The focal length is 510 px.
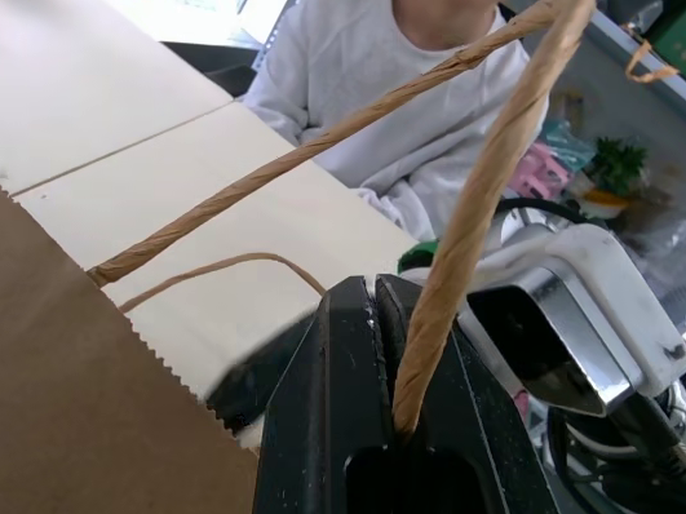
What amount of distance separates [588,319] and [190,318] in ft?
0.872

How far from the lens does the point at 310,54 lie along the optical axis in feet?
2.751

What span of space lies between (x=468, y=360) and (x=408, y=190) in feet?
2.537

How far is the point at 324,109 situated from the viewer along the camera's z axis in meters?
0.882

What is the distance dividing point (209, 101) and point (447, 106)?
0.371m

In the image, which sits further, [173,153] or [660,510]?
[173,153]

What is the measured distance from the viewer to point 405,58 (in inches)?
30.64

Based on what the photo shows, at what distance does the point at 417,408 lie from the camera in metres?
0.061

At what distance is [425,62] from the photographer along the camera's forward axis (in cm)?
77.2

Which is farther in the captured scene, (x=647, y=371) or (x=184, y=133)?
(x=184, y=133)

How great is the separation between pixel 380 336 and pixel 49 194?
1.149 ft

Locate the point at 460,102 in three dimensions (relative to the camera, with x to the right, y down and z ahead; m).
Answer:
(0.179, -0.237, 0.789)

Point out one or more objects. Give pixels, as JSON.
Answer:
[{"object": "twisted paper handle", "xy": [474, 196]}]

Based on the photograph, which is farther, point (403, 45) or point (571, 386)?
point (403, 45)

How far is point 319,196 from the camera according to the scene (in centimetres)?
62.0

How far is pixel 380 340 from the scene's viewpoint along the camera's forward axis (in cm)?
7.2

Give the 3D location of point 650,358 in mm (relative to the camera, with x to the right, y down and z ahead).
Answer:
(84, 28, 142)

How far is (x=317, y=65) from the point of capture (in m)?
0.842
